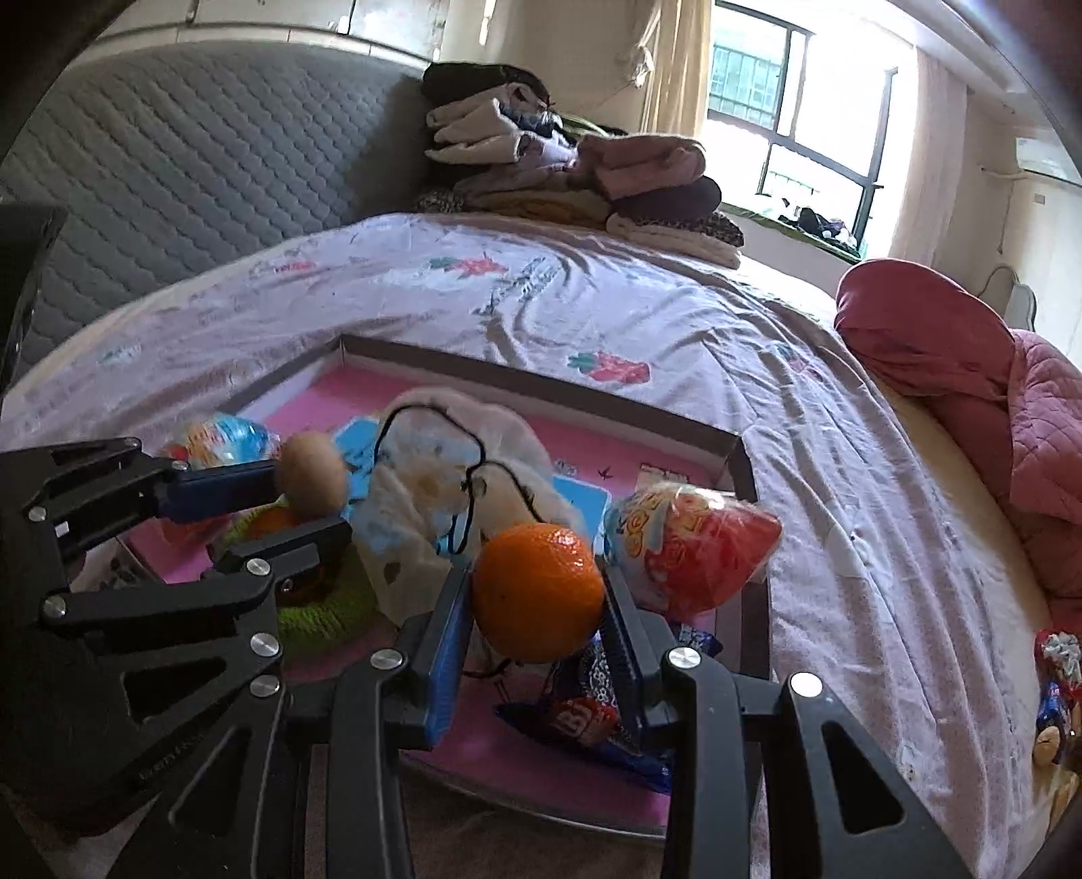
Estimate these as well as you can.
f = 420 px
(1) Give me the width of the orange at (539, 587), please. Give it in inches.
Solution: 1.4 in.
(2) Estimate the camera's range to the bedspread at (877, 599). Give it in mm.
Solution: 172 mm.
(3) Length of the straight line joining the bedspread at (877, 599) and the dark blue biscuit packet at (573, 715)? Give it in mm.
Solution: 199 mm.
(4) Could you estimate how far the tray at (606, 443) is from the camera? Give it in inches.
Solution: 10.1 in.
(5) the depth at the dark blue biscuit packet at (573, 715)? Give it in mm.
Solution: 105 mm.
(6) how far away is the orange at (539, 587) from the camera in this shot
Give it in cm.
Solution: 9.9 cm.
